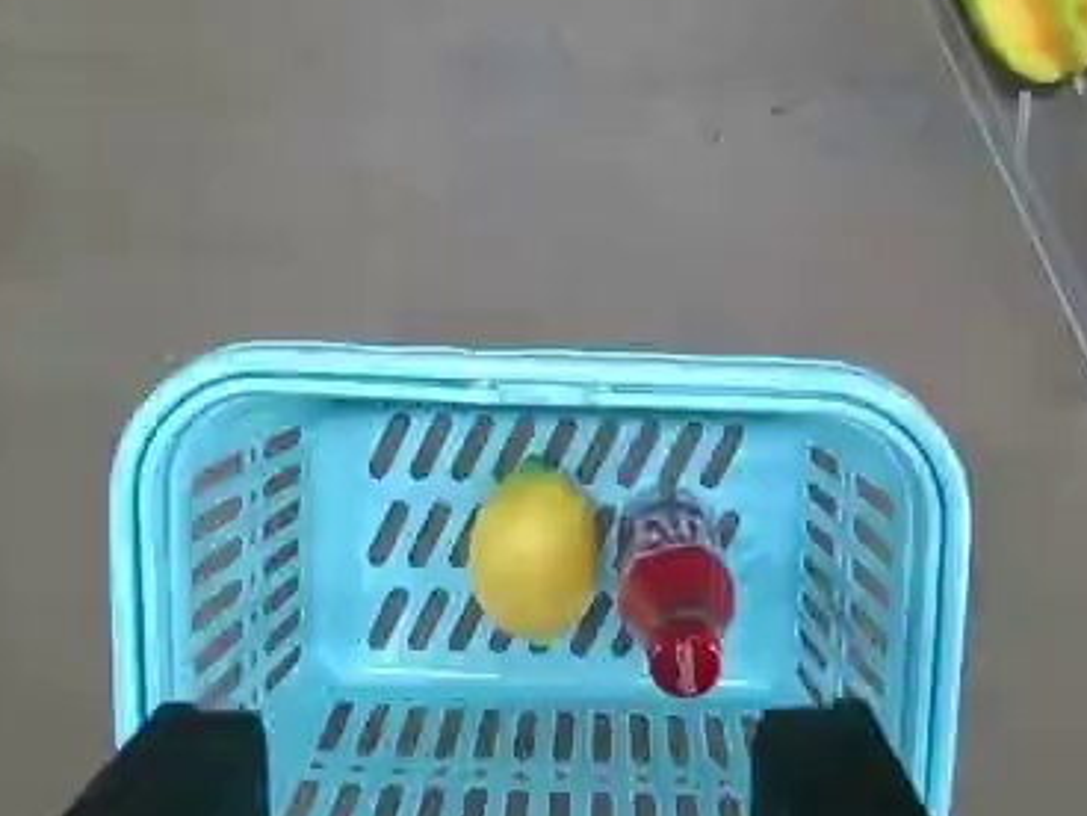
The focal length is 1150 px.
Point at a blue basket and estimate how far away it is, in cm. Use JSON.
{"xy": [479, 784], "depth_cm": 52.8}
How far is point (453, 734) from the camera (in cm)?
57.3
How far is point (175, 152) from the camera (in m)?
0.59
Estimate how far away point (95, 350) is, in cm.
60.0
